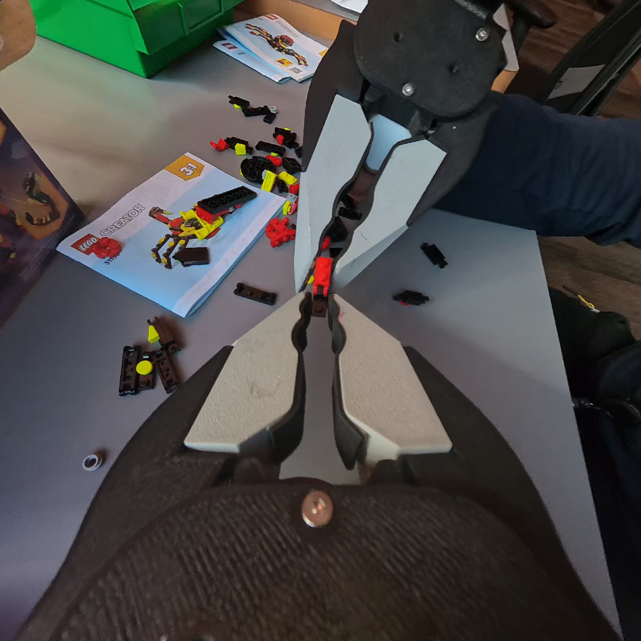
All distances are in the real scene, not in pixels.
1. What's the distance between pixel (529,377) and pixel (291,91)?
That's roughly 38.8 cm.
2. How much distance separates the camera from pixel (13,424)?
The depth is 14.0 cm.
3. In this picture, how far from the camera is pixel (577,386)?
About 35.4 cm from the camera.
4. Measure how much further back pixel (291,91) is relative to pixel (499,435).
It's 25.5 cm deeper.
